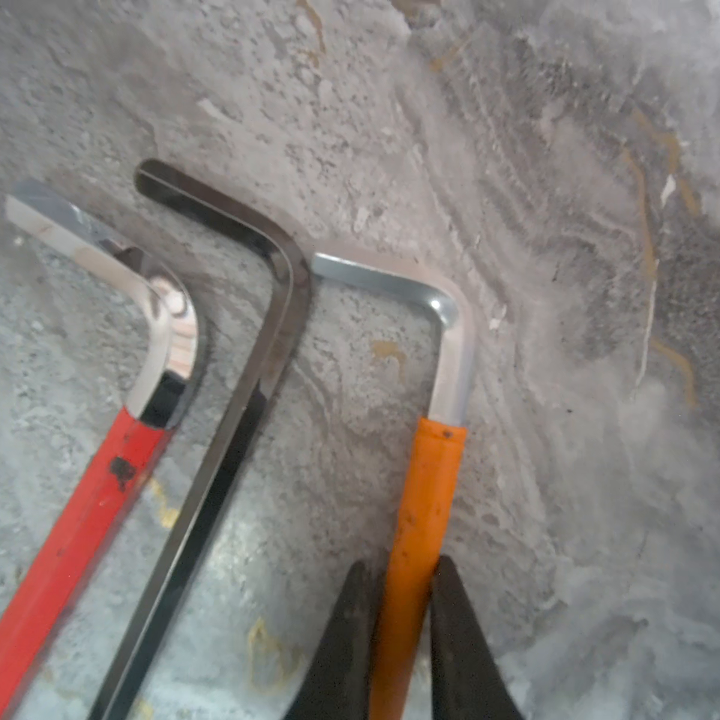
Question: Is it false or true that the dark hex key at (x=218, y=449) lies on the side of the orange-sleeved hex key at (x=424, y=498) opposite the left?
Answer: false

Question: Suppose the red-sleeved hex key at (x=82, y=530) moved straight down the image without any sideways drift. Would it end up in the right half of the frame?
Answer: no

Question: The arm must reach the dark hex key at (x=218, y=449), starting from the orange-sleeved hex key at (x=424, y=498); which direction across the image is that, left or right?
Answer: left

